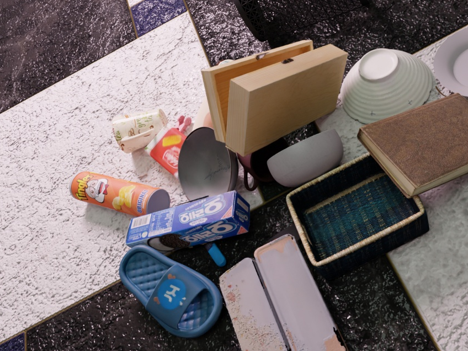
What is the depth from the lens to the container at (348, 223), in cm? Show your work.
Opposite edges: (305, 251), (418, 196)
Real size across the view ≈ 19.9 cm
Size in pixels = √((418 − 305)² + (251 − 196)²) = 126 px
Focal length ≈ 510 px
Depth = focal length × real size / size in pixels = 510 × 19.9 / 126 = 80.5 cm
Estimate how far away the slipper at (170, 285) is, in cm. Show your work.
Opposite edges: (121, 260), (215, 323)
Real size across the view ≈ 18.7 cm
Size in pixels = √((215 − 121)² + (323 − 260)²) = 113 px
Depth = focal length × real size / size in pixels = 510 × 18.7 / 113 = 84.4 cm
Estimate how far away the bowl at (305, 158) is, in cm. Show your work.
Opposite edges: (272, 176), (342, 143)
Real size across the view ≈ 13.2 cm
Size in pixels = √((342 − 272)² + (176 − 143)²) = 77 px
Depth = focal length × real size / size in pixels = 510 × 13.2 / 77 = 87.4 cm
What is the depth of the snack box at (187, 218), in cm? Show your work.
Opposite edges: (126, 241), (249, 209)
Real size across the view ≈ 22.5 cm
Size in pixels = √((249 − 126)² + (241 − 209)²) = 127 px
Depth = focal length × real size / size in pixels = 510 × 22.5 / 127 = 90.4 cm
